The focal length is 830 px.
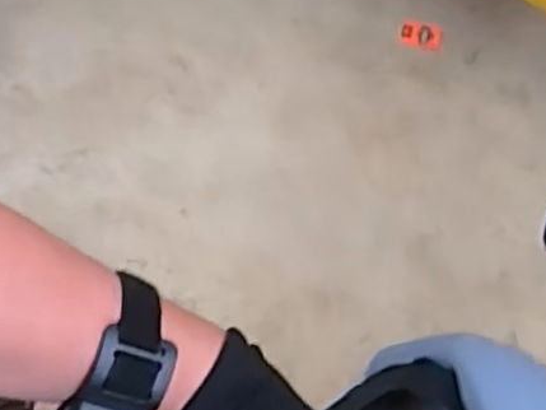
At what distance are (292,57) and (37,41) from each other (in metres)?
0.464

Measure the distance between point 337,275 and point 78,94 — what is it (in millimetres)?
564

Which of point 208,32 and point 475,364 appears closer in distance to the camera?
point 475,364

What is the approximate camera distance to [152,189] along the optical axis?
4.569ft

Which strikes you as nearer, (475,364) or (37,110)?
(475,364)

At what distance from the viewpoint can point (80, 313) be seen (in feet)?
1.199

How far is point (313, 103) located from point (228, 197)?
247 millimetres

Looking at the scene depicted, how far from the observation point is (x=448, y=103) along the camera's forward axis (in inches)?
58.29

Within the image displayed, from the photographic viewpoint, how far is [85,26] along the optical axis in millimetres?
1520

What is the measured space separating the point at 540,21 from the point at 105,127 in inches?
31.63

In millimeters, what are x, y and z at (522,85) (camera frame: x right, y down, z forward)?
(440, -210, 1471)

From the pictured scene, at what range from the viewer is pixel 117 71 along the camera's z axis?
58.79 inches

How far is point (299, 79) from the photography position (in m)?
1.508

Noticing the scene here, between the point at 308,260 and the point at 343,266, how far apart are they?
0.182ft

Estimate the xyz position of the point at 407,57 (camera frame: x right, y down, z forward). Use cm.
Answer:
(24.9, -27.2, 153.8)

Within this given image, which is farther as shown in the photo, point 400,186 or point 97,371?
point 400,186

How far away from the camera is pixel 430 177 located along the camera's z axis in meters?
1.406

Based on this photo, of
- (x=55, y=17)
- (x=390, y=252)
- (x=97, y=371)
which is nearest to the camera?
(x=97, y=371)

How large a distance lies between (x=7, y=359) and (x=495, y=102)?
1.246 meters

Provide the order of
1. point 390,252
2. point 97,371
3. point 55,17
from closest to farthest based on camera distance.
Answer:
1. point 97,371
2. point 390,252
3. point 55,17

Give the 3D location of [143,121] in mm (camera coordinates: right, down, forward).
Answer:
(-227, -145, 1447)

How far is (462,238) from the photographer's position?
4.446 feet

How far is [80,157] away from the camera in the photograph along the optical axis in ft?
4.636
